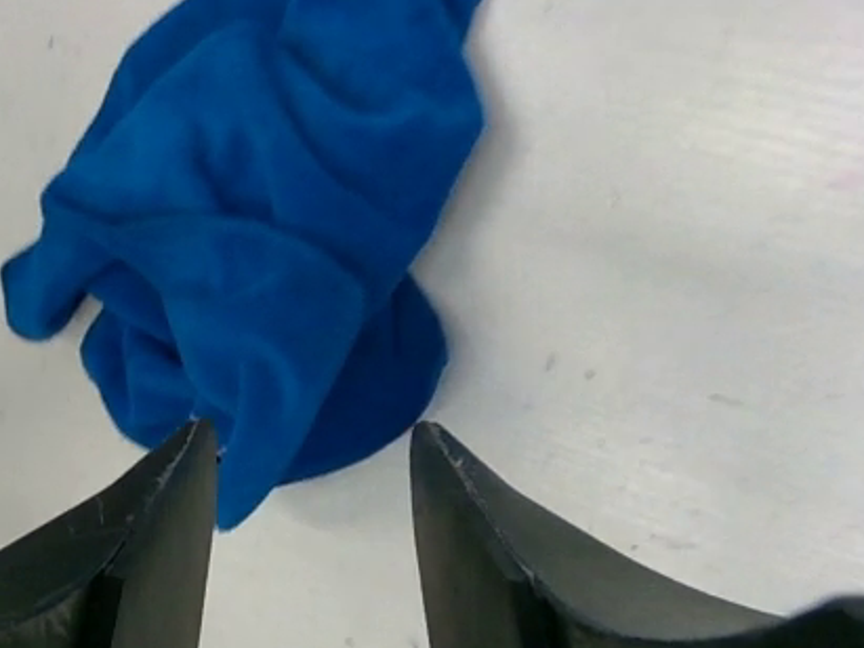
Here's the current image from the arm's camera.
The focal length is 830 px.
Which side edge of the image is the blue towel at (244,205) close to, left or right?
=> left
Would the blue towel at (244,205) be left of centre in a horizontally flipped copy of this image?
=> no
